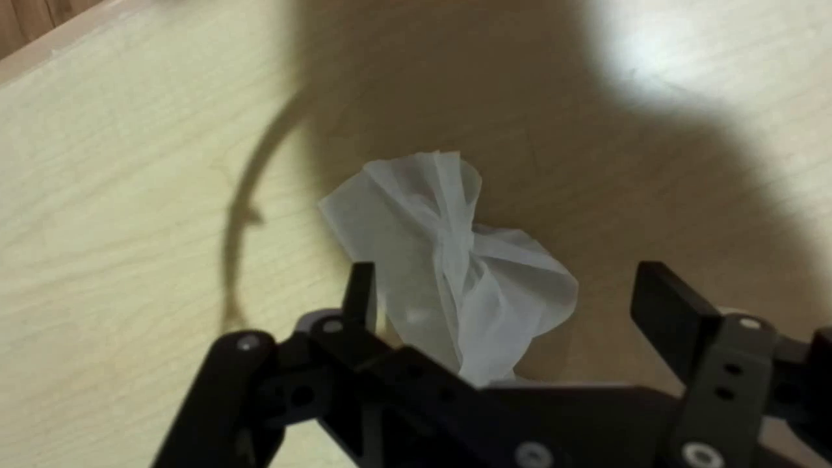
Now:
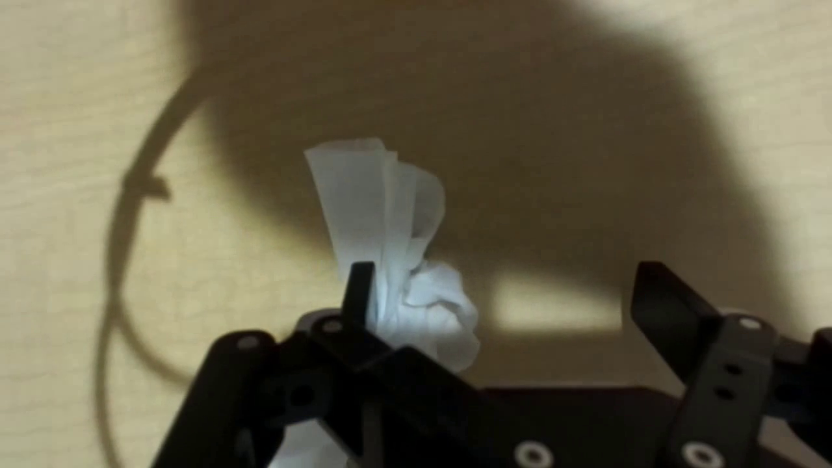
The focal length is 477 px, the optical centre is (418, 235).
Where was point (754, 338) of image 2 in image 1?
on the gripper
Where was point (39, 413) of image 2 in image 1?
out of view
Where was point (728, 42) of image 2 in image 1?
out of view
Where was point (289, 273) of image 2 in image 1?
hidden
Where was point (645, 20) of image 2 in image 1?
out of view
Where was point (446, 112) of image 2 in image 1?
out of view
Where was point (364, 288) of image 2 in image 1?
on the gripper
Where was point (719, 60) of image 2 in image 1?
out of view
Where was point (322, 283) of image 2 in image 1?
hidden
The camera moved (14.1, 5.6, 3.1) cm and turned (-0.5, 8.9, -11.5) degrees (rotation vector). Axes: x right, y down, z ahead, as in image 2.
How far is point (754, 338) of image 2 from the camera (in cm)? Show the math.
In image 1: it moves with the camera, so can't triangulate
Depth by eye ≈ 11.0 cm
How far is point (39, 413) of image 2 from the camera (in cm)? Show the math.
In image 1: out of view, so can't triangulate
Depth by eye ≈ 18.7 cm
